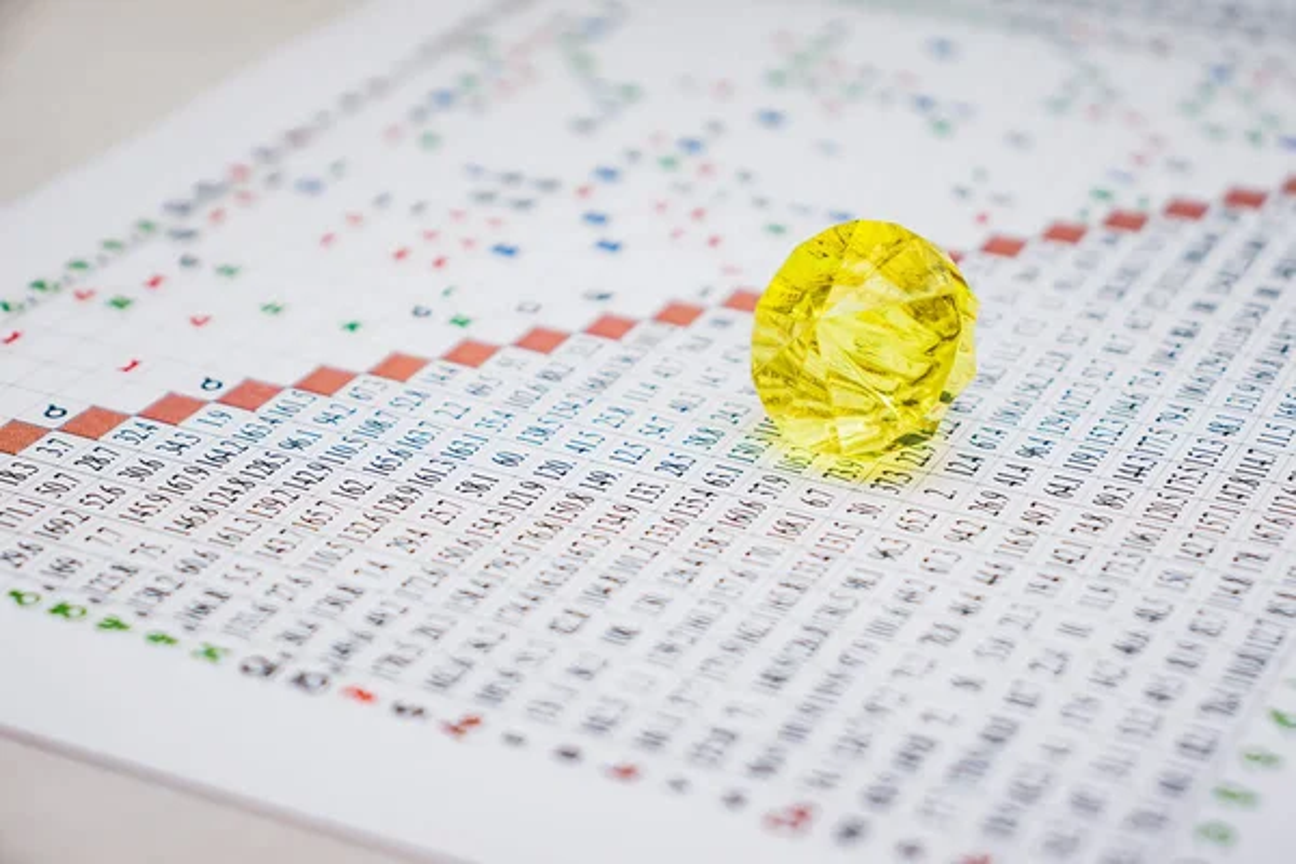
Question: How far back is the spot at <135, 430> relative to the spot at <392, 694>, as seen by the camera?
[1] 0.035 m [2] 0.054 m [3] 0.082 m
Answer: 1

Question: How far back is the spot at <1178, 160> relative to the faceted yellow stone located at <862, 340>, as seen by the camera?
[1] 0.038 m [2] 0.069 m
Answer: 2

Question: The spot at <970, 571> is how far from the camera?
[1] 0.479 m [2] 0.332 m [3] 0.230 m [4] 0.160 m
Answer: 3

